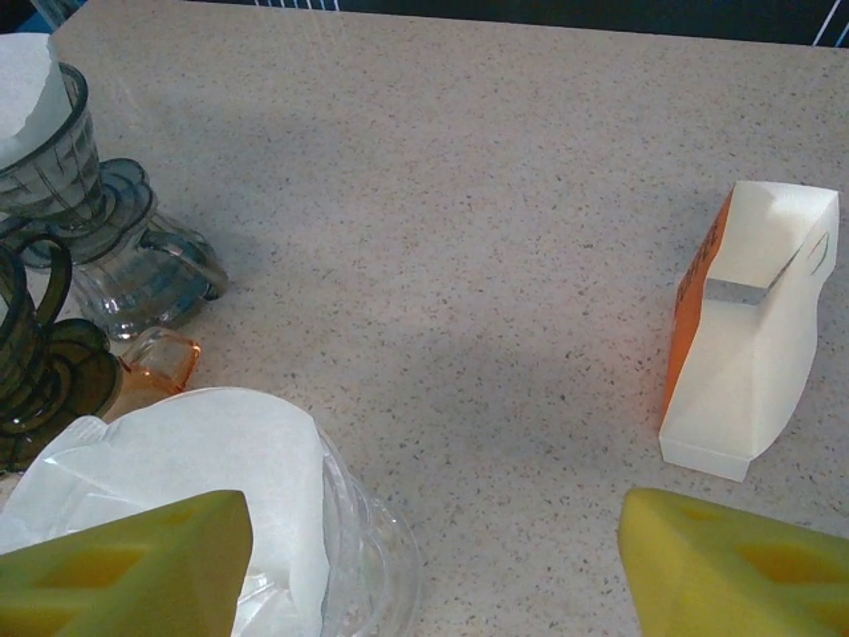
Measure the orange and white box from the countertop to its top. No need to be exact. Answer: 107 millimetres
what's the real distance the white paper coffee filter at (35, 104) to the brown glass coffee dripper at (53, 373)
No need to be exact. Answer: 140 millimetres
